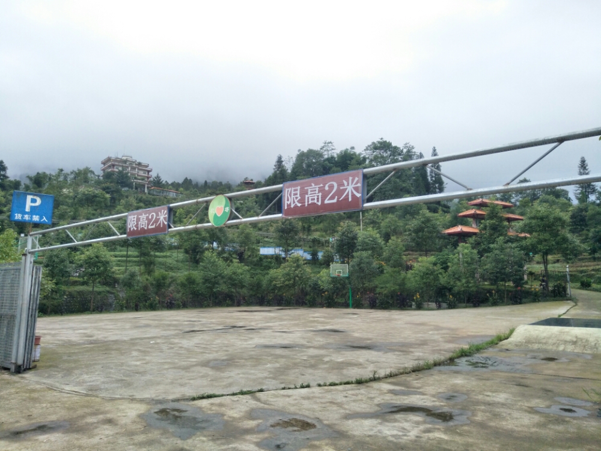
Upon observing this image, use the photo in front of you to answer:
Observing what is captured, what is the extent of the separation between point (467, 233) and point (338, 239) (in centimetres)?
1146

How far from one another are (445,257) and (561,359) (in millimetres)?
21233

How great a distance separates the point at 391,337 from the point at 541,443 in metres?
8.15

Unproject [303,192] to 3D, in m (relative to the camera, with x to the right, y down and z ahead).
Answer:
(0.05, -0.68, 8.30)

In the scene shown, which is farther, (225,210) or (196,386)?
(225,210)

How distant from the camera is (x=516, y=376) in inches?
258

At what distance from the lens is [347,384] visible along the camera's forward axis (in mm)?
6117

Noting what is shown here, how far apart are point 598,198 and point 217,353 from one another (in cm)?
5014

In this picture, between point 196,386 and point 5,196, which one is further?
point 5,196

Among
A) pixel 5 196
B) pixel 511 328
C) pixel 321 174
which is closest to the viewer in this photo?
pixel 511 328

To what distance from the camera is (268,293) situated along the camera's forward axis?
30375 mm

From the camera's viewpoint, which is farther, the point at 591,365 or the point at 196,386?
the point at 591,365

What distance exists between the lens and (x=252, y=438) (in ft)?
12.8

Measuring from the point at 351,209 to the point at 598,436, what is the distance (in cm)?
461

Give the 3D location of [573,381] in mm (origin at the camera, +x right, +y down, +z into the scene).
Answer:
(4111, 2353, 6168)

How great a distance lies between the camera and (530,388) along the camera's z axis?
579cm

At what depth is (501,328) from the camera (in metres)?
13.0

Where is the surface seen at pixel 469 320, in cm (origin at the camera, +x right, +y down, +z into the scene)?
(668, 375, 1620)

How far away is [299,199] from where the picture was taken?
27.5 ft

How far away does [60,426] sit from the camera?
429 centimetres

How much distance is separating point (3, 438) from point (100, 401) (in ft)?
4.36

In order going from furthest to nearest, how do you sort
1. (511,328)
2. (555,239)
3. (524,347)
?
(555,239) > (511,328) > (524,347)

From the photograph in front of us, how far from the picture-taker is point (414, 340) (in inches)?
431
